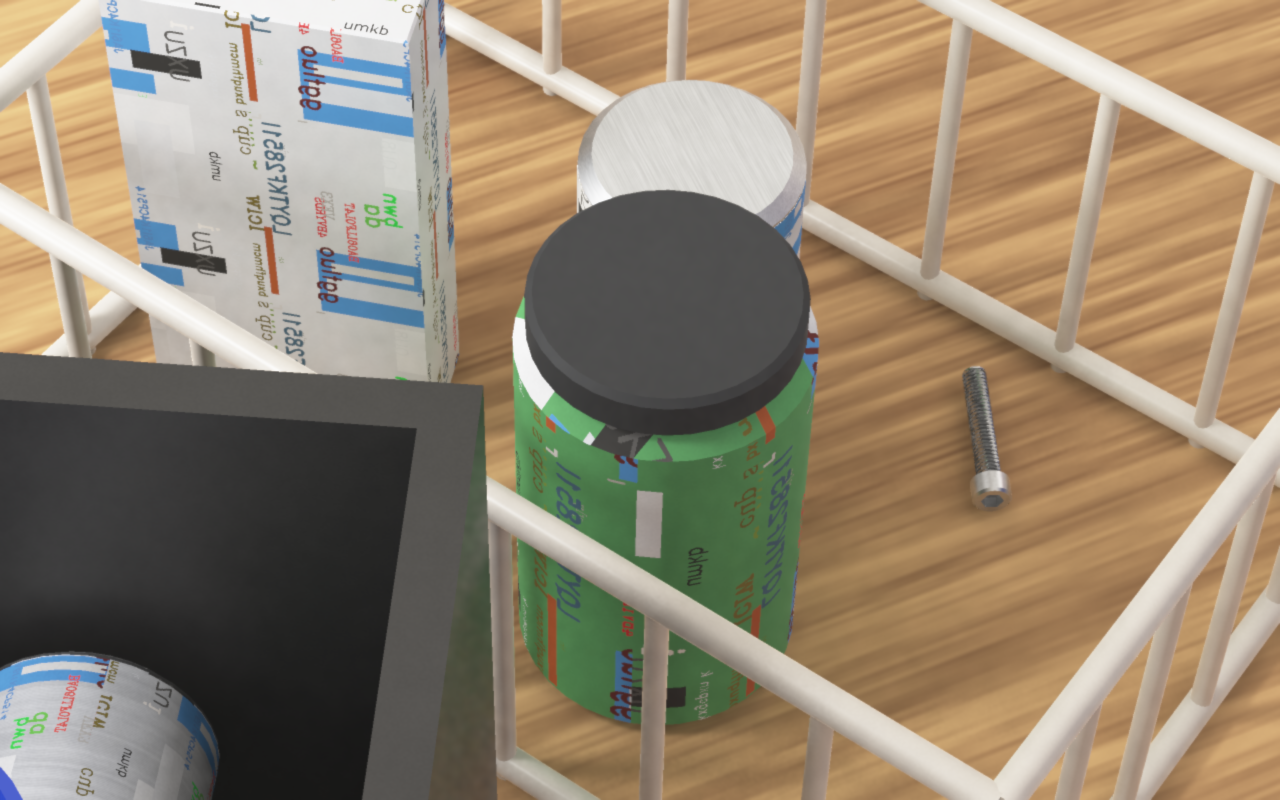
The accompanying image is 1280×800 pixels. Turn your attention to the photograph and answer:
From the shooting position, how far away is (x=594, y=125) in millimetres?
939

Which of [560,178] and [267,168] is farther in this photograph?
[560,178]

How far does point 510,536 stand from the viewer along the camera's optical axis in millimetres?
850

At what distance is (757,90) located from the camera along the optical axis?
1.11 m

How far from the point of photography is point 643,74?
1.12m

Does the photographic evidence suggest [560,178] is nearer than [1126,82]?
No

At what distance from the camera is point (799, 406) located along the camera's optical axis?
0.86 m

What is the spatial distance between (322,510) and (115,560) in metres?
0.06

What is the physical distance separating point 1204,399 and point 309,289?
0.911 ft

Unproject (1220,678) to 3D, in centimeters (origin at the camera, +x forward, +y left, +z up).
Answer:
(95.5, -17.1, -8.2)

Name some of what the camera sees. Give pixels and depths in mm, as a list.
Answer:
- jar (663, 436): 846 mm

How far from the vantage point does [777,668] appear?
805 mm

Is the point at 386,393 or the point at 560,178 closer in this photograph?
the point at 386,393

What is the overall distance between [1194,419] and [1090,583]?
6.6 cm

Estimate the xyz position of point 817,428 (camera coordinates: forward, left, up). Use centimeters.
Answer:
(102.4, -5.6, -0.9)

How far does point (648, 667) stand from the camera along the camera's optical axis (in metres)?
0.84

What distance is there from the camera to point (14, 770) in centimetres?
78.2

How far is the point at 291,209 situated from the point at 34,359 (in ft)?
0.64
